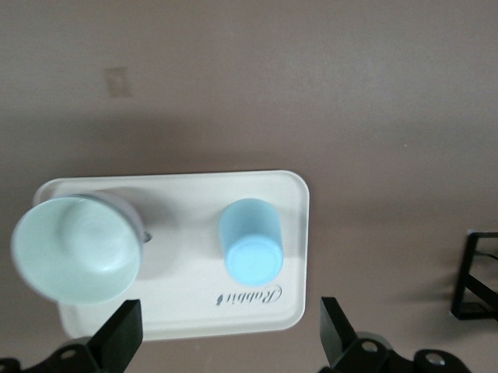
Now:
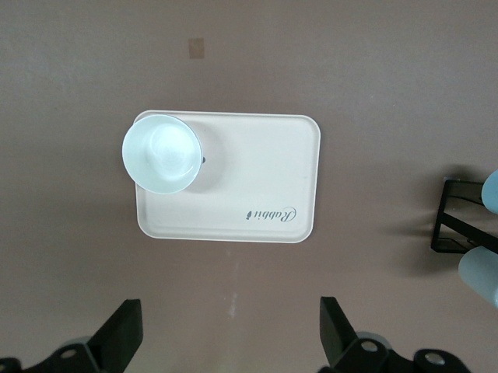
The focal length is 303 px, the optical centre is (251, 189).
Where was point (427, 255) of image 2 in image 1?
[446, 322]
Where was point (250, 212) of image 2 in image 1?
[221, 296]
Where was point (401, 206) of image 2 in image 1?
[415, 269]
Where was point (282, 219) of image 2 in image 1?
[264, 300]
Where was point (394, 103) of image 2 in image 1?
[405, 143]
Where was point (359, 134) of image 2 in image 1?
[361, 185]
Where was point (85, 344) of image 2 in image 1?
on the gripper
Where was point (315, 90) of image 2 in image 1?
[298, 132]
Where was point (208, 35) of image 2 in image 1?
[134, 62]
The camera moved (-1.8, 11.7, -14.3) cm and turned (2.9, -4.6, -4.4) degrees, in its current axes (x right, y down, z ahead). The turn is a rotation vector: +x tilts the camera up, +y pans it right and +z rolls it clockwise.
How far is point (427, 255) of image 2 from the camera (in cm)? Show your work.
In image 1: (446, 322)
Lens distortion: small
With the camera's turn undone = (446, 322) rotated by (-2.9, 4.6, 4.4) degrees = (476, 366)
Disparity in y = 366 - 255 = 111 px
Pixels from centre = 366 - 189 = 177 px
Depth = (focal length * move down - pixels from centre * move ahead) / disparity = (303 * 11.7 - 177 * (-14.3)) / 111 = (3545.1 - (-2531.1)) / 111 = 6076.2 / 111 = 54.7 cm
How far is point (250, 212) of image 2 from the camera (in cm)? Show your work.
In image 1: (221, 296)
Lens distortion: small
With the camera's turn undone = (221, 296) rotated by (-2.9, 4.6, 4.4) degrees = (236, 311)
Disparity in y = 311 - 212 = 99 px
Pixels from centre = 311 - 189 = 122 px
Depth = (focal length * move down - pixels from centre * move ahead) / disparity = (303 * 11.7 - 122 * (-14.3)) / 99 = (3545.1 - (-1744.6)) / 99 = 5289.7 / 99 = 53.4 cm
